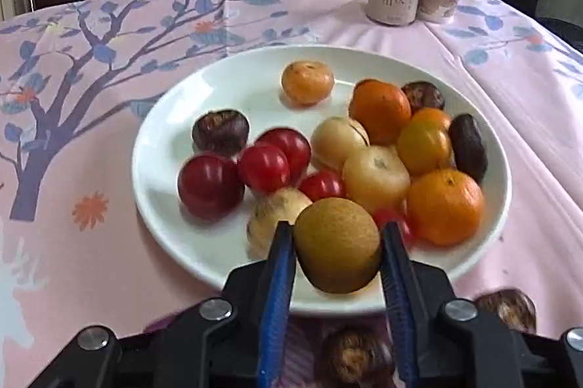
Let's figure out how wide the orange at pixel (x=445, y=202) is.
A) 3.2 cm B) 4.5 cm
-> B
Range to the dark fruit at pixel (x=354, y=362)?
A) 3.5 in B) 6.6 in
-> B
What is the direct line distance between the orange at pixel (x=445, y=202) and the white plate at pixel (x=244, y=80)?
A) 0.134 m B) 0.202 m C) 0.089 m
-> B
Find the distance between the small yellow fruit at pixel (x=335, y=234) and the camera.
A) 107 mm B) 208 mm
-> A
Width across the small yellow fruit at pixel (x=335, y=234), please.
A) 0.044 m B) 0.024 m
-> B
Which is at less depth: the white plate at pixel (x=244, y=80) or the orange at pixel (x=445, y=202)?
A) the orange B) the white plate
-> A
